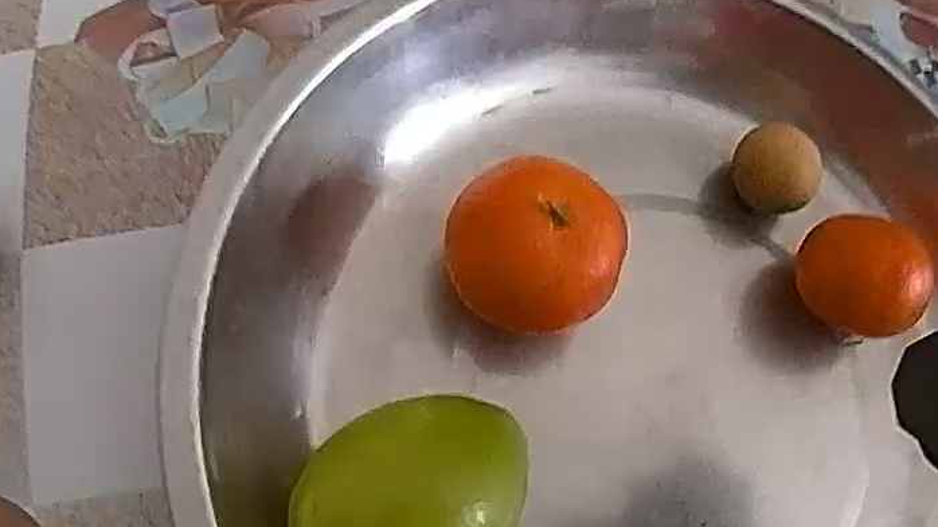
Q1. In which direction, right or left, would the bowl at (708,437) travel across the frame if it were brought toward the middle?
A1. left

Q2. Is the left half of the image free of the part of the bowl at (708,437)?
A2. yes

